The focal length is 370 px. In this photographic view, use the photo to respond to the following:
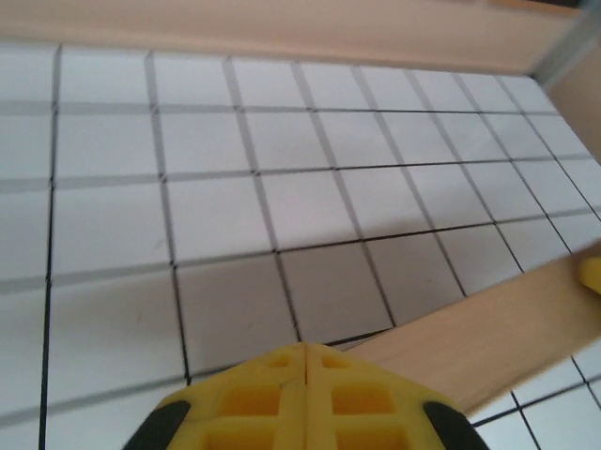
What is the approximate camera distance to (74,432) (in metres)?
0.261

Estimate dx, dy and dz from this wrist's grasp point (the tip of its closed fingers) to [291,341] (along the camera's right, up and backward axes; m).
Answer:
(-0.008, -0.069, -0.240)

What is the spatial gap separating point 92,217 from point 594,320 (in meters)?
0.396

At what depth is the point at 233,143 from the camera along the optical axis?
432 mm

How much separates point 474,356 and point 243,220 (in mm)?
255

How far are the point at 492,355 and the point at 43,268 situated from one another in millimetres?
339

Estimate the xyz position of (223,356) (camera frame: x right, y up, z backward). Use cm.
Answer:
(-6.3, -10.9, -31.2)

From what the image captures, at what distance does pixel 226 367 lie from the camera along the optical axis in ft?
1.013

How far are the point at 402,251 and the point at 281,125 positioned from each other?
21.5cm

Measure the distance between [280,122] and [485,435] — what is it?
15.74 inches

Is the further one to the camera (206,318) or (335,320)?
(335,320)

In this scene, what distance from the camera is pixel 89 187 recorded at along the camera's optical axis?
359 mm

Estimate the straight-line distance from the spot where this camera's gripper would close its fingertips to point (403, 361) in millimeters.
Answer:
105

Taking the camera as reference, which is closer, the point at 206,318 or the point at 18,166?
the point at 206,318

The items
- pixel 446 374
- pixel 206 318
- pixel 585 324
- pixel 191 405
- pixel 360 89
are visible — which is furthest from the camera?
pixel 360 89

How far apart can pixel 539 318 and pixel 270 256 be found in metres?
0.232

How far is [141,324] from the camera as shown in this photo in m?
0.308

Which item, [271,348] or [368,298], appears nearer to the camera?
[271,348]

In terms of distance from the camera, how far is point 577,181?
1.894 ft

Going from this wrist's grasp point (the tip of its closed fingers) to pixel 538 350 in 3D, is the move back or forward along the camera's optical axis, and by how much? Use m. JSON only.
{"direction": "forward", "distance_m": 0.106}

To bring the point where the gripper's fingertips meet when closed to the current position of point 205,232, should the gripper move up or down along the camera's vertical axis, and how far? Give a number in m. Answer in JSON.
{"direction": "up", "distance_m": 0.028}

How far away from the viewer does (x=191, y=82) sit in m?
0.466

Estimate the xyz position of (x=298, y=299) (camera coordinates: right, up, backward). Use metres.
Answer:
(-0.001, -0.069, -0.356)

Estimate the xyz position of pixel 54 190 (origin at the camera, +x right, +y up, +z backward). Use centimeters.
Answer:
(-23.0, 3.4, -34.7)

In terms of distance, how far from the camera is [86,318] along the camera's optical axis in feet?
0.983

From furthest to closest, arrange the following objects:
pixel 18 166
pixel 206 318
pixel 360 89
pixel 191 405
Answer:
1. pixel 360 89
2. pixel 18 166
3. pixel 206 318
4. pixel 191 405

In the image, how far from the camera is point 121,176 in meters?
0.373
